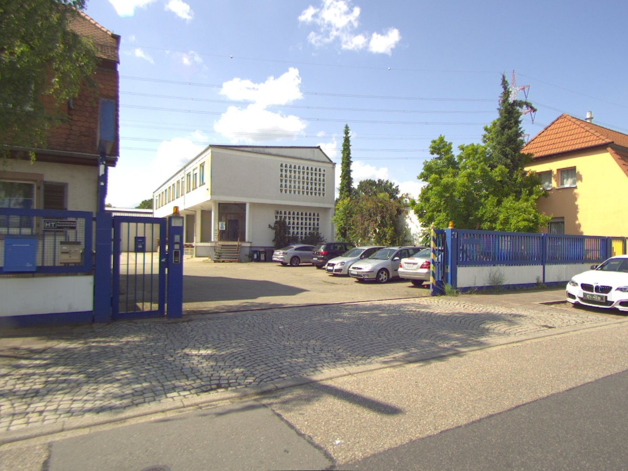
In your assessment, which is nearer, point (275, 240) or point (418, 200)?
point (418, 200)

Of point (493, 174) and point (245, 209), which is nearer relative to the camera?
point (493, 174)

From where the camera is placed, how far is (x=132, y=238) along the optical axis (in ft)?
24.7

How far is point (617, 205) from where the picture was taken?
1802 centimetres

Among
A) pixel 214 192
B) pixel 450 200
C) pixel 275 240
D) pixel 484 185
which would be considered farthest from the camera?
pixel 275 240

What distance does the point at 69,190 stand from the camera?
1057cm

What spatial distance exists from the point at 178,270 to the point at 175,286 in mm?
318

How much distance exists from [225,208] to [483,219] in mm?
23781

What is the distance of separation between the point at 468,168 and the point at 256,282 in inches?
452

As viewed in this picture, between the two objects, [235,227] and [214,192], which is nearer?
[214,192]

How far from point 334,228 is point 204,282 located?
820 inches

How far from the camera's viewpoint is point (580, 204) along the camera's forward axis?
19394 mm

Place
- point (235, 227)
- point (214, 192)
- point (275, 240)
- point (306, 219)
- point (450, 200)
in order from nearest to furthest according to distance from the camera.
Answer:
point (450, 200)
point (214, 192)
point (275, 240)
point (306, 219)
point (235, 227)

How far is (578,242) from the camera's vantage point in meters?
15.5

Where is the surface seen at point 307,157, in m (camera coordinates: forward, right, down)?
(33.66, -0.54, -6.46)

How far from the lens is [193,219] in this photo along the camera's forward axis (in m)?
44.5

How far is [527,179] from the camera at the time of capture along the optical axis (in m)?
20.4

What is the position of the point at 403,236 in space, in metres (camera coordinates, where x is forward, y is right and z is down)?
(26.91, 6.22, 0.06)

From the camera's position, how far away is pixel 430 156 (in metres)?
21.6

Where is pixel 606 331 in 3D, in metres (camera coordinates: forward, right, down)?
(6.97, 5.30, 1.68)

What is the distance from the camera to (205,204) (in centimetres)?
3614

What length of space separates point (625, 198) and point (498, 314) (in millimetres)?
14329

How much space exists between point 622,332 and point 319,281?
424 inches
